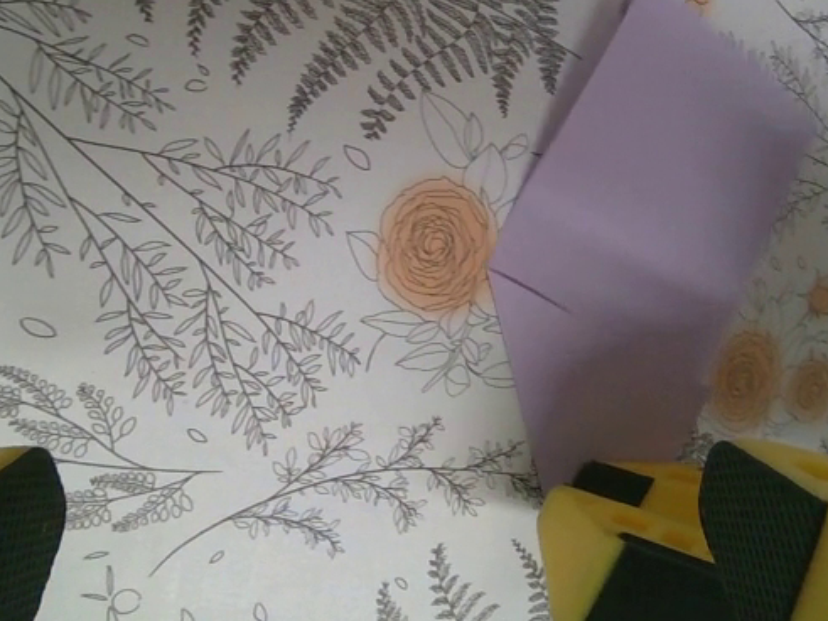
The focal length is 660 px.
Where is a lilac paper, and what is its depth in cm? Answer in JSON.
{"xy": [636, 233], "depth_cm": 22.4}
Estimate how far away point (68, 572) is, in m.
0.158
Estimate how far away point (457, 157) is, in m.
0.194
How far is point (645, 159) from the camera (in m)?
0.224
